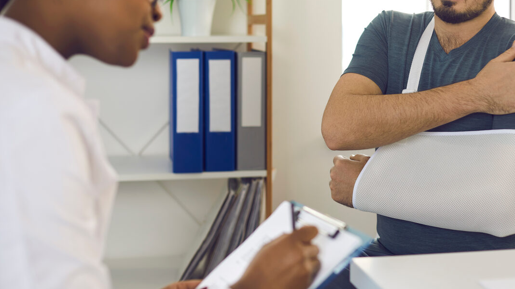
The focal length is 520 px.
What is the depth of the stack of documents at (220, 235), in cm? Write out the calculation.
Edges: (252, 177), (202, 278)
Actual size ≈ 34.7 cm
Size in the image = sqrt((252 - 202)^2 + (278 - 177)^2) = 113 px
Depth = focal length * actual size / size in the image = 520 * 34.7 / 113 = 159.7 cm
